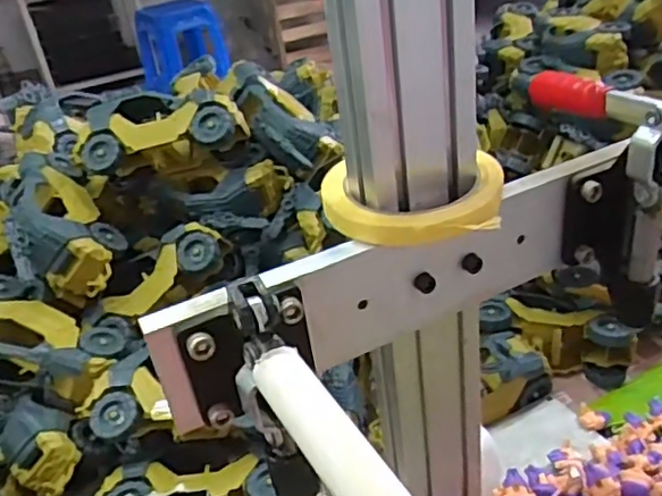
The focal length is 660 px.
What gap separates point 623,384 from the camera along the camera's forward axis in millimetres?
624

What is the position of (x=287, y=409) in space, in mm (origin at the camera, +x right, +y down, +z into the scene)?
(-15, 58, 240)

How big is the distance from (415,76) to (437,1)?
3.3cm

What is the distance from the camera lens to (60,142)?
722 mm

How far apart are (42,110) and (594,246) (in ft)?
1.966

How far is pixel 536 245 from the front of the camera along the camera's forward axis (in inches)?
14.70

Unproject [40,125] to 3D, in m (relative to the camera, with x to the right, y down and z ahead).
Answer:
(-0.305, -0.129, 0.725)

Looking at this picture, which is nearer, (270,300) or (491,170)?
(270,300)

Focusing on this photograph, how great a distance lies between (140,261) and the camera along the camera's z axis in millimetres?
658

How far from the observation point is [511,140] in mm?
794

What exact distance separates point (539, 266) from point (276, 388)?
7.92 inches

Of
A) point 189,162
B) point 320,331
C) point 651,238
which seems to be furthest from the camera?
point 189,162

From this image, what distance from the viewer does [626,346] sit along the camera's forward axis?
607 mm

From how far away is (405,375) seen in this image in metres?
0.387

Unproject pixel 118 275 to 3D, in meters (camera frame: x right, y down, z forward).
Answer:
(-0.205, 0.027, 0.658)

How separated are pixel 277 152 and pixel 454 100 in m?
0.375

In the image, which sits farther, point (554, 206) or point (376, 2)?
point (554, 206)

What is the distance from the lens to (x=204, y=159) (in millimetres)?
682

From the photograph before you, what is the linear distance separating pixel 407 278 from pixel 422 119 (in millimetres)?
80

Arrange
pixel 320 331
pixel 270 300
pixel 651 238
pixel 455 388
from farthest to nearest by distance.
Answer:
pixel 455 388 > pixel 651 238 > pixel 320 331 > pixel 270 300

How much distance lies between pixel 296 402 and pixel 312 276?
79 millimetres

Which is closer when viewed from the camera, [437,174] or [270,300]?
[270,300]

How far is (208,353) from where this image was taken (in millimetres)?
282
